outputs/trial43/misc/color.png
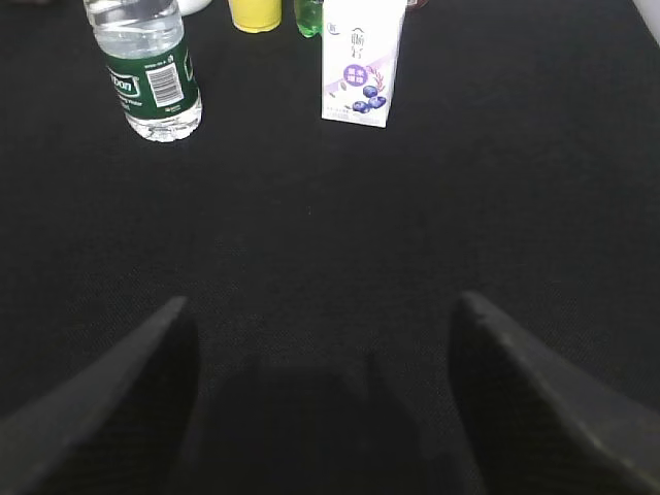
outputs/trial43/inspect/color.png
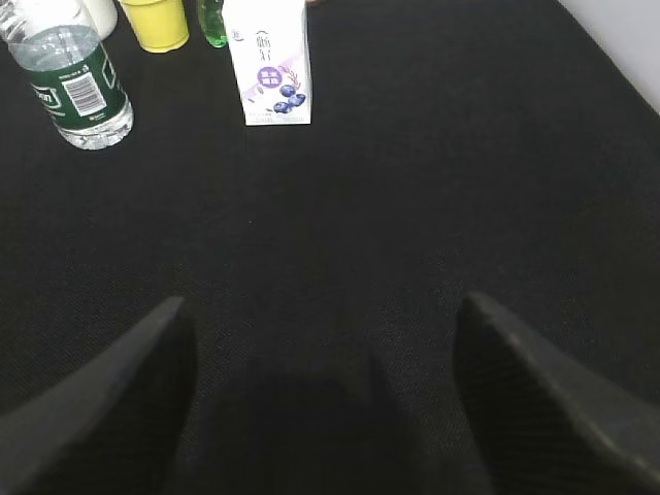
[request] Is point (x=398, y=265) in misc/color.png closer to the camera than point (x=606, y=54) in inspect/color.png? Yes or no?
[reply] yes
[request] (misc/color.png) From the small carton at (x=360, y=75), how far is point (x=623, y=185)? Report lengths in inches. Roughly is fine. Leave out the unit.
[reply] 8
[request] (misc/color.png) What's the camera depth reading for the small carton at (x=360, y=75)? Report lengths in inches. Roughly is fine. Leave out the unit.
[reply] 14
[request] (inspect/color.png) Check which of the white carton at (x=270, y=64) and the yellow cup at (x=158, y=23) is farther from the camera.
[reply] yellow cup
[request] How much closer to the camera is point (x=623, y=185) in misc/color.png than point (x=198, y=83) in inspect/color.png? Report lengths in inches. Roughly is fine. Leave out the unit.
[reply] 3
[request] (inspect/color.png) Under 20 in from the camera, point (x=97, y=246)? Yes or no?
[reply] yes
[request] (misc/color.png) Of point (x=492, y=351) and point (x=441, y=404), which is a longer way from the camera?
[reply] point (x=441, y=404)
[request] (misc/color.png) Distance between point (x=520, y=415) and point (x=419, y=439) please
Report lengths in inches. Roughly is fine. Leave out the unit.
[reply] 7
